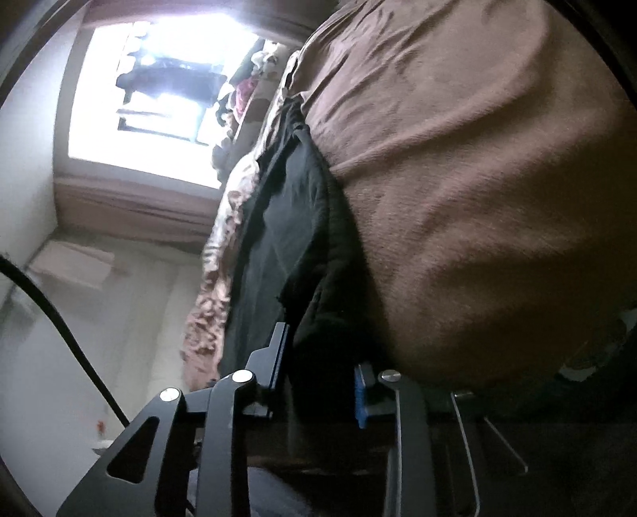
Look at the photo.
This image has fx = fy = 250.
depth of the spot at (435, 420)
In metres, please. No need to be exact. 0.06 m.
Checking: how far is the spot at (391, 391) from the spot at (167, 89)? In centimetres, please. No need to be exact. The distance is about 261 cm.
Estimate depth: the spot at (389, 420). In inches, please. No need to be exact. The spot at (389, 420) sits about 3 in away.
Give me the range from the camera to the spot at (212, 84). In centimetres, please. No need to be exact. The camera is 165 cm from the spot at (212, 84).
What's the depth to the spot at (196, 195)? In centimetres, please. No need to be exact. The camera is 195 cm from the spot at (196, 195).
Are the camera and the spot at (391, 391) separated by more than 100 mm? no
